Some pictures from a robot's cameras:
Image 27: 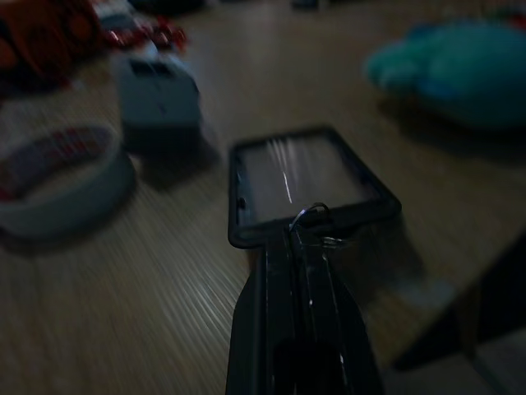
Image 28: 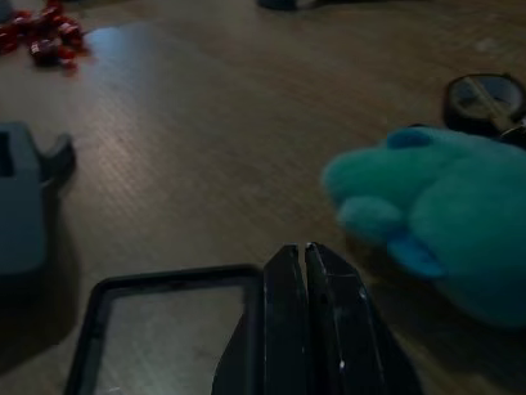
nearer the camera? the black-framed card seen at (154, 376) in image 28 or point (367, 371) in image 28 point (367, 371) in image 28
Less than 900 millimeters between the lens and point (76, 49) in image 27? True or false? true
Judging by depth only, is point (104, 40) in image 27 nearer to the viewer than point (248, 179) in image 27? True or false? false
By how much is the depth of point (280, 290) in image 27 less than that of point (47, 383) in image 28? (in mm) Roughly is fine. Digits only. 99
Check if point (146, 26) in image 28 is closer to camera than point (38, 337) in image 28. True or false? false
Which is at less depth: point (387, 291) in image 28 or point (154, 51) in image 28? point (387, 291) in image 28
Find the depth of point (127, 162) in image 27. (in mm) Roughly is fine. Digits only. 197
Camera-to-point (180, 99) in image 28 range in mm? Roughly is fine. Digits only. 323
